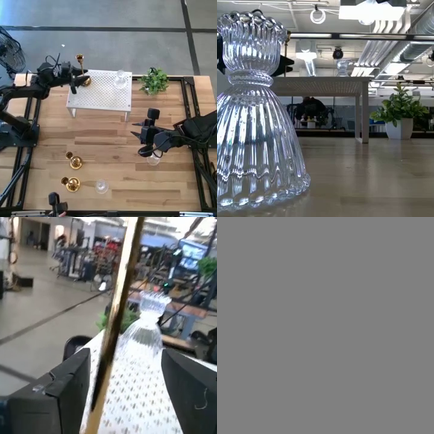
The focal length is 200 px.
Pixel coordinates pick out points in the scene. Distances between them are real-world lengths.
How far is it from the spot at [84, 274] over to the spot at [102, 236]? About 3 ft
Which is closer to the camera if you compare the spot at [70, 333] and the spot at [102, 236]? The spot at [70, 333]
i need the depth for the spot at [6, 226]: About 12 ft
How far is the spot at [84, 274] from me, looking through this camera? About 15 ft
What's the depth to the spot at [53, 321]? About 9 ft
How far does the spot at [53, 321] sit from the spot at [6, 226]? About 7 ft
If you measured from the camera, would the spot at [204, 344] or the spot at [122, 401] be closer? The spot at [122, 401]
